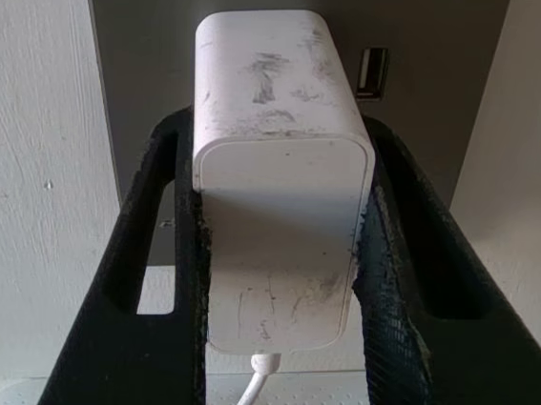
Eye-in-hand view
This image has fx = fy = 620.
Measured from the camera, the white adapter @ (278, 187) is 0.105 m away.
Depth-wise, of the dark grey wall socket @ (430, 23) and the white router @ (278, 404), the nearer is the dark grey wall socket.
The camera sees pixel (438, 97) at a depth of 0.150 m.
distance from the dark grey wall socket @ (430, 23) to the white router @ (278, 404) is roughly 0.138 m
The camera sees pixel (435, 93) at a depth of 0.150 m.
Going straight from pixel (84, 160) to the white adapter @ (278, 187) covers 0.083 m.
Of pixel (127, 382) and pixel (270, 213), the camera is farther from pixel (270, 213).
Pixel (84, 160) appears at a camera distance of 0.168 m.
